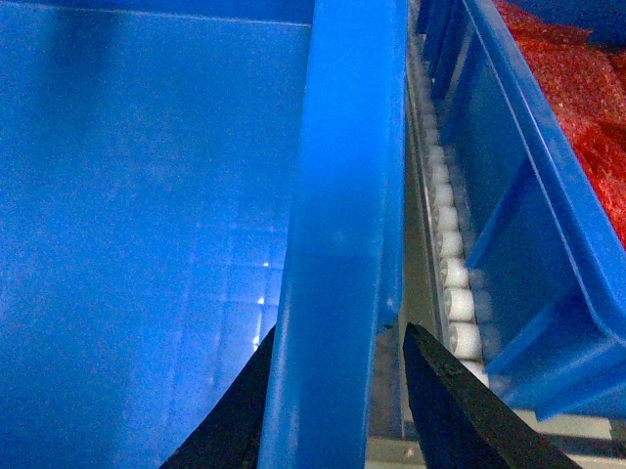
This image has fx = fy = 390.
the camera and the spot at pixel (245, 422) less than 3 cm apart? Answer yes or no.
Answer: no
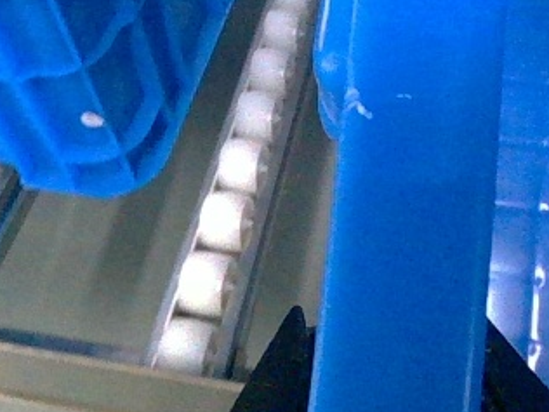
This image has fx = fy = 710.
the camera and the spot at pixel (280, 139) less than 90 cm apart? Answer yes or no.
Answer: yes
